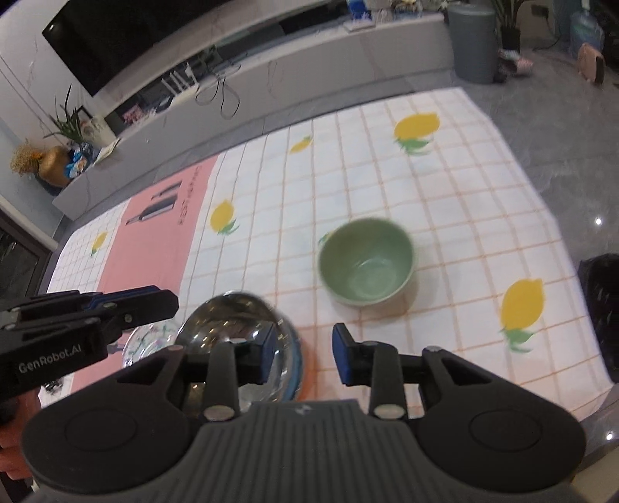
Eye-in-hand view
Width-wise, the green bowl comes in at 10 cm.
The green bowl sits 32 cm from the camera.
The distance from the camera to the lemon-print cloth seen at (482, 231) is 29 cm.
